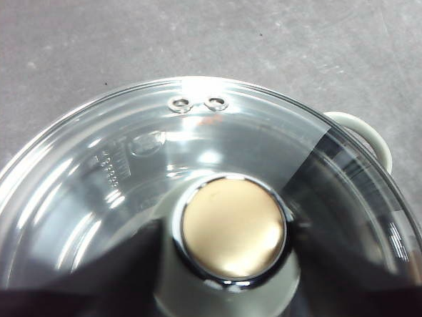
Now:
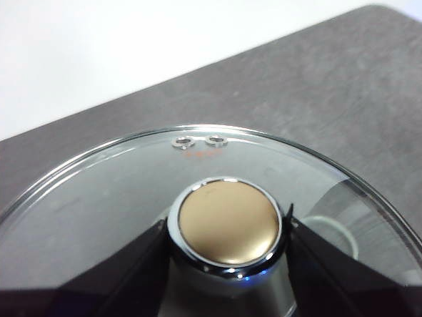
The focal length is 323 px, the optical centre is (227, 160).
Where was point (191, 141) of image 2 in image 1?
moved
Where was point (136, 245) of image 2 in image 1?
on the gripper
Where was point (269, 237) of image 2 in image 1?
moved
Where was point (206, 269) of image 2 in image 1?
moved
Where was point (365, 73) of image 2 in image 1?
out of view
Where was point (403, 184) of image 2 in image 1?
[412, 103]
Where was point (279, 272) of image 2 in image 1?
moved
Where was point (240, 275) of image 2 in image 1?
moved
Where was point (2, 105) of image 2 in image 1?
out of view
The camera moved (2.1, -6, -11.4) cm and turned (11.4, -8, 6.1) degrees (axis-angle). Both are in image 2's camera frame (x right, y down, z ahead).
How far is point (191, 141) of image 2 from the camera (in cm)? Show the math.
Match in image 1: it moved, so can't triangulate
Estimated depth ≈ 22.2 cm
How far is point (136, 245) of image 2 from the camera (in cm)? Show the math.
Match in image 1: it moves with the camera, so can't triangulate
Estimated depth ≈ 10.2 cm
